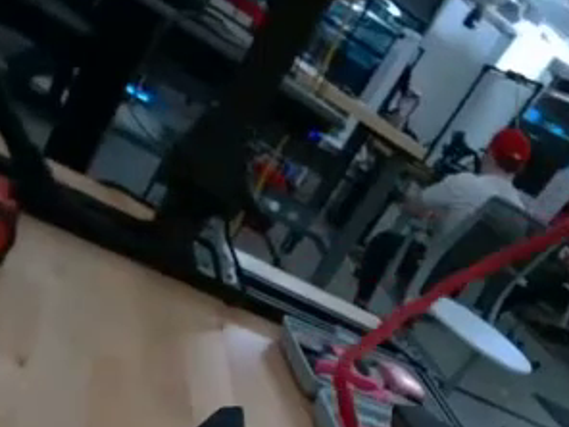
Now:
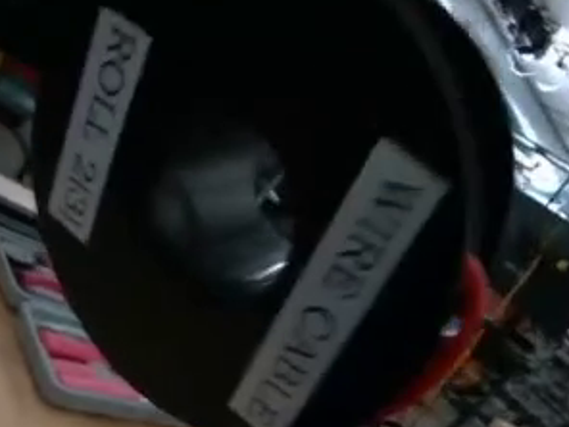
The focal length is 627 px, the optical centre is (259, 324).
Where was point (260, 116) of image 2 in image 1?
moved
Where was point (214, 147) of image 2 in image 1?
moved
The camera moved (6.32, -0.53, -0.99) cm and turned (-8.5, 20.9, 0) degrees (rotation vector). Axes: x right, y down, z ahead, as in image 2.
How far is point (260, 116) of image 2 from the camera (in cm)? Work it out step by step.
Match in image 1: it moved, so can't triangulate
Depth by eye ~ 8.8 cm
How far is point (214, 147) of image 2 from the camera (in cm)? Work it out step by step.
Match in image 1: it moved, so can't triangulate
Depth by eye ~ 9.5 cm
